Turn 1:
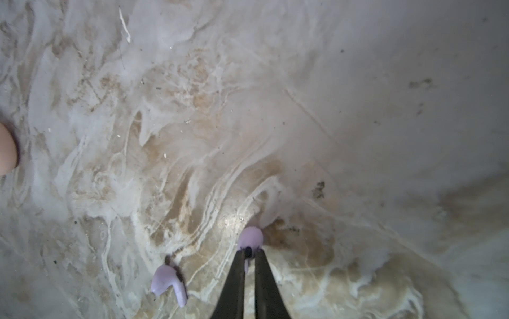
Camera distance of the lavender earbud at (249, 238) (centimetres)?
10.1 cm.

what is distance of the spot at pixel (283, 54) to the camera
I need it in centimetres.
8.5 cm.

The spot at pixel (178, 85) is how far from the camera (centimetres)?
10.5 cm.

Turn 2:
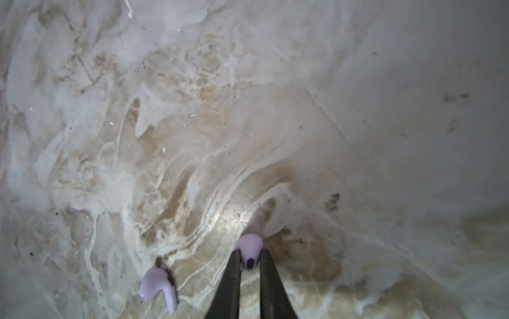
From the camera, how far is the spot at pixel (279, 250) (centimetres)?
9.7 cm.

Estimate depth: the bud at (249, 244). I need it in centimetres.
9.5 cm.

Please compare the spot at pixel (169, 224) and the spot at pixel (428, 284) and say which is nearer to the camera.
The spot at pixel (428, 284).

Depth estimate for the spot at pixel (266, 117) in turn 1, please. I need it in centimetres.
9.3 cm.

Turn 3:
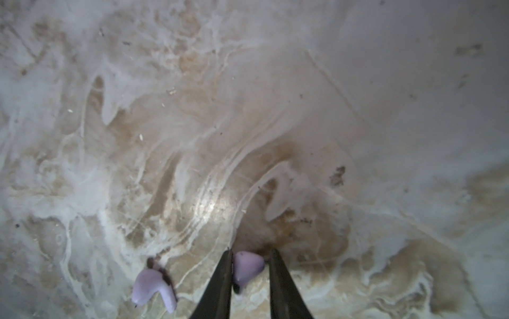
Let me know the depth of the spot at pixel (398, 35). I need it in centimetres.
6.3 cm.

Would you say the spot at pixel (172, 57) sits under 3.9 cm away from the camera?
No.

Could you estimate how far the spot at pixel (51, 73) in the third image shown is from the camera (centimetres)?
8.8 cm.

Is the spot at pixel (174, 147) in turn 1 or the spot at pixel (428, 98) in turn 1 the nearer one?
The spot at pixel (428, 98) in turn 1.

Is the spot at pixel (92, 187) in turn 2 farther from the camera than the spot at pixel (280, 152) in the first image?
Yes.

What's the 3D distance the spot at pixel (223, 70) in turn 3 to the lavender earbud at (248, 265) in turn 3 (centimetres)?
8.7 cm.

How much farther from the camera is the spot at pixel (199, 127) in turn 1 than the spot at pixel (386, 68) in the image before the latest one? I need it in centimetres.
3.5 cm.

